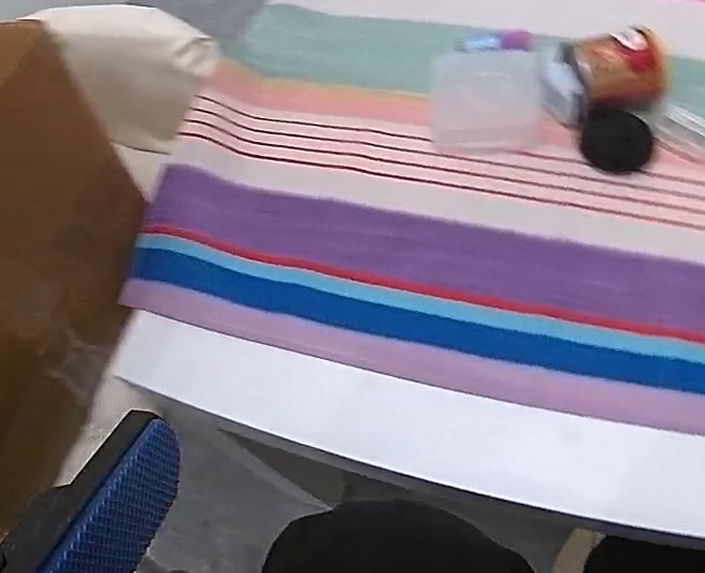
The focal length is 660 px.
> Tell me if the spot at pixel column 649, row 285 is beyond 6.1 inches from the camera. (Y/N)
Y
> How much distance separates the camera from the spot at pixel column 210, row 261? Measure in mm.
447 millimeters
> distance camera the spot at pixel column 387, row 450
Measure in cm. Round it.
36 centimeters
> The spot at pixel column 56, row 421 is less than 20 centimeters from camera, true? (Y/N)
N
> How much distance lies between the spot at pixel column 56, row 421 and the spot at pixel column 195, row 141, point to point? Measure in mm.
231 millimeters
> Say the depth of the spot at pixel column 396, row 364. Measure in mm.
387 millimeters
